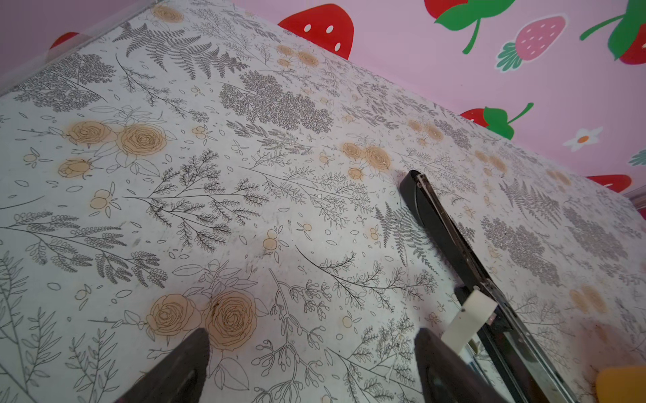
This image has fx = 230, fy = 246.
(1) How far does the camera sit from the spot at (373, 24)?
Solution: Approx. 432 millimetres
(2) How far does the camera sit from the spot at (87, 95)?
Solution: Approx. 226 millimetres
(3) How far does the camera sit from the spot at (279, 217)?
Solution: Approx. 227 millimetres
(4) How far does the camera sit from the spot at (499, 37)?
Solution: Approx. 417 millimetres
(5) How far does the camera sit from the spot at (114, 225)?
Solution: Approx. 177 millimetres
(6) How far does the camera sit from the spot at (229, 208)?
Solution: Approx. 215 millimetres
